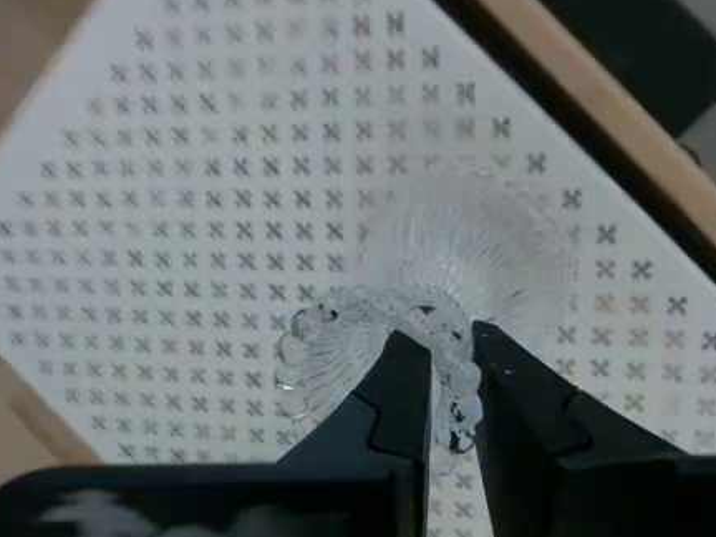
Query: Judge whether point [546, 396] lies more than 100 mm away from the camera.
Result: nope
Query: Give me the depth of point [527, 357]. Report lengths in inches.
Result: 3.5 in
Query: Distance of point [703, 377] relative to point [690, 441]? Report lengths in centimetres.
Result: 2.2 cm
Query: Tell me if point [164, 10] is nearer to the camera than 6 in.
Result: nope
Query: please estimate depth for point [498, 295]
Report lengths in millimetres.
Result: 163 mm
